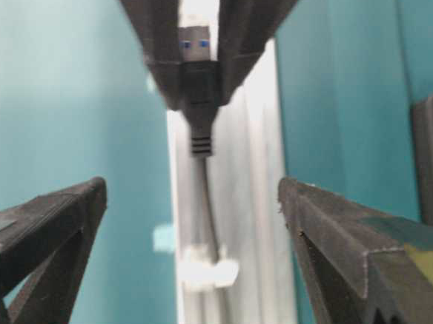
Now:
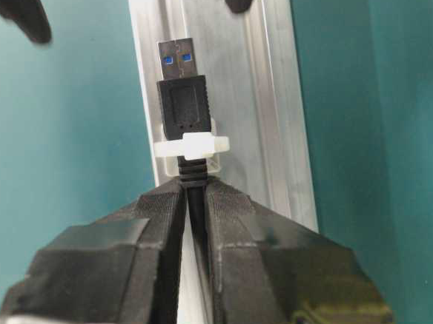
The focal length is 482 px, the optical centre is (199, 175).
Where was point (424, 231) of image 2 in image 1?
[359, 113]
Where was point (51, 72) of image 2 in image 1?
out of view
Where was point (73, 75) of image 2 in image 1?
out of view
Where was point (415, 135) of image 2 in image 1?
[353, 43]
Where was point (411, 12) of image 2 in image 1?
out of view
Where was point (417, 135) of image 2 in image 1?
[354, 43]
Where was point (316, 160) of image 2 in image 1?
[279, 53]
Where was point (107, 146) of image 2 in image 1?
[129, 31]
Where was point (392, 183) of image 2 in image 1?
[335, 76]
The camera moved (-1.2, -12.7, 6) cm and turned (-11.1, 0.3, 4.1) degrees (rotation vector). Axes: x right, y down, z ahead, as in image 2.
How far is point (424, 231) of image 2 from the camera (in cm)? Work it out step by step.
In image 1: (359, 113)
Lens distortion: small
Corrected for the turn = (359, 113) rotated by (11.1, -0.3, -4.1) degrees = (355, 3)
Shift in y = 3 − 231 = -228 px
Pixels from centre = 3 − 175 = -172 px
Depth = (focal length × move down − pixels from centre × move ahead) / shift = (482 × (-12.7) − (-172) × 6) / (-228) = (-6121.4 − (-1032)) / (-228) = -5089.4 / (-228) = 22.3 cm
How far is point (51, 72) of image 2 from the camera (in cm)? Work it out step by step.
In image 1: out of view, so can't triangulate
Estimated depth ≈ 20.8 cm
